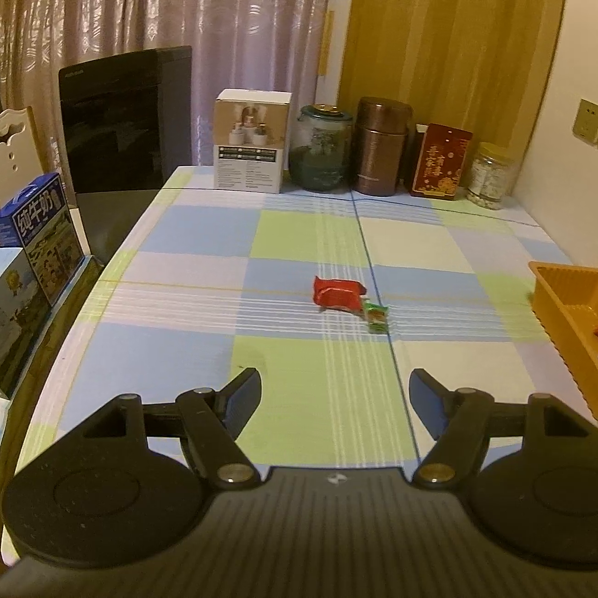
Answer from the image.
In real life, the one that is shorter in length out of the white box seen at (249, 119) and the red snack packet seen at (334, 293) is the red snack packet.
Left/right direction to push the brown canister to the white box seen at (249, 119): left.
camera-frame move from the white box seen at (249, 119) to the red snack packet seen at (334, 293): 5.9 inches right, 12.0 inches down and 5.0 inches back
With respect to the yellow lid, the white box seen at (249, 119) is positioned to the left in the frame.
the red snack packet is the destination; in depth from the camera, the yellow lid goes closer
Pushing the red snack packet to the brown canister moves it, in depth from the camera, farther
